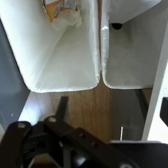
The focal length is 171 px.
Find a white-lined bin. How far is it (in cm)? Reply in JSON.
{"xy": [65, 70], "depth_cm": 70.5}
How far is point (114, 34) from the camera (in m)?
0.865
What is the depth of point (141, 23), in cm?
78.7
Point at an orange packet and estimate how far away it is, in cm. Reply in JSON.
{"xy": [53, 11], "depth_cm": 82.9}
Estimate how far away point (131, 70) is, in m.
0.673
